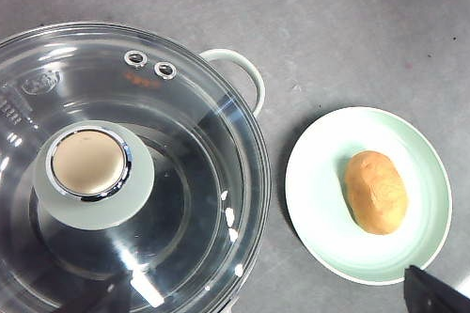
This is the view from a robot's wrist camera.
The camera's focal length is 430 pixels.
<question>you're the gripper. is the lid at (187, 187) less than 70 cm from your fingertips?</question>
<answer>yes</answer>
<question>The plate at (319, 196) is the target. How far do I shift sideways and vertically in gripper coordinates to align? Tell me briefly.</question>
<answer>You'd move 5.7 cm right and 12.2 cm down.</answer>
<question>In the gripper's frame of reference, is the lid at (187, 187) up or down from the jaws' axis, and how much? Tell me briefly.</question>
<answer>Move the gripper 8.4 cm down.</answer>
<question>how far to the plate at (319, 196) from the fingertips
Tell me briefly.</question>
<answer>The plate at (319, 196) is 37.5 cm away.</answer>
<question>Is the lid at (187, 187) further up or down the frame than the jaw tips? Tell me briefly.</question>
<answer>In the frame, the lid at (187, 187) appears further up.</answer>
